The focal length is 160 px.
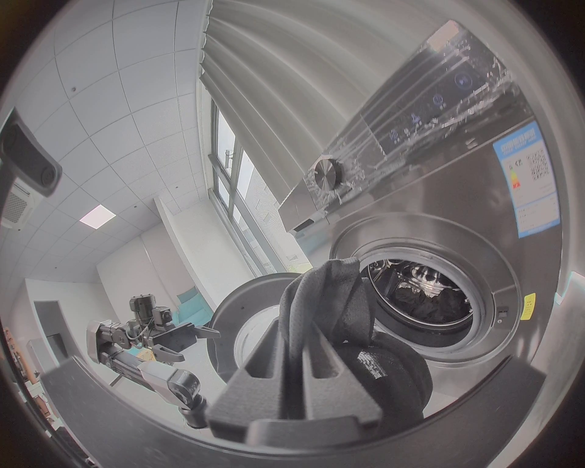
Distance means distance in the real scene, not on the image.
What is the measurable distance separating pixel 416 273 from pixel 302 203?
1.833 ft

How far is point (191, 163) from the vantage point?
2571 mm

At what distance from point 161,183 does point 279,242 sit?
2.543 metres

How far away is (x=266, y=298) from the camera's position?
39.5 centimetres

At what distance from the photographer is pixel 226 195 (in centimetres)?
334.4

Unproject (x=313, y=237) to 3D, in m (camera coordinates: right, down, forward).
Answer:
(0.058, 0.010, 0.428)

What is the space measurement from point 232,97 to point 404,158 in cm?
143.7

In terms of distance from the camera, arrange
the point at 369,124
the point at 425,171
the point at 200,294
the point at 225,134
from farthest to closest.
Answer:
the point at 200,294 → the point at 225,134 → the point at 369,124 → the point at 425,171

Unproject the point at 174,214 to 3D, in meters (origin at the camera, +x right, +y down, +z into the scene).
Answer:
(-3.081, -0.514, 3.538)

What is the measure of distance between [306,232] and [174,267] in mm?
4159

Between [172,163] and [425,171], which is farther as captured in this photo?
[172,163]

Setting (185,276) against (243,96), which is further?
(185,276)

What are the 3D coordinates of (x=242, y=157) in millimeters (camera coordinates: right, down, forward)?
(-698, -1063, 2001)

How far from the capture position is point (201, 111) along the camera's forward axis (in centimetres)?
173.3

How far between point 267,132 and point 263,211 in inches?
61.28

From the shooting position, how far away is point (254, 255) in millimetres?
3669

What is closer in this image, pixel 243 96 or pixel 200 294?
pixel 243 96

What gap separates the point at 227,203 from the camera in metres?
3.575

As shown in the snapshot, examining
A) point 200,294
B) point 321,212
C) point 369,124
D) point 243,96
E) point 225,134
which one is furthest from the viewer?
point 200,294

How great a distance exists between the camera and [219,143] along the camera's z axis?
91.98 inches

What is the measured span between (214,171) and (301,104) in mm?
3253

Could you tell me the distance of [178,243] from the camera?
2.613 meters

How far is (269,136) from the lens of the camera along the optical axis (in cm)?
94.7
